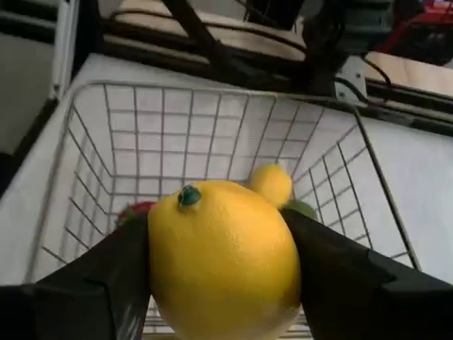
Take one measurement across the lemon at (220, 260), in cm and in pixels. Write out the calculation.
True size ~ 4.1 cm
Edges: (150, 260), (298, 260)
Apparent size = 298 - 150 = 148 px
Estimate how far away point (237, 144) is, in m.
0.446
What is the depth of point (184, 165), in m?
0.408
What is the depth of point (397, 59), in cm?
56.4
